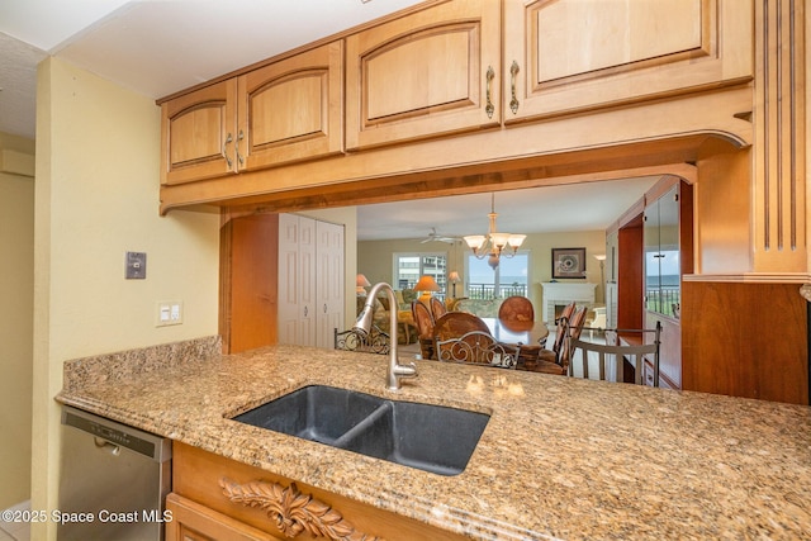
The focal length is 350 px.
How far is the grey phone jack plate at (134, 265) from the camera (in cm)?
149.0
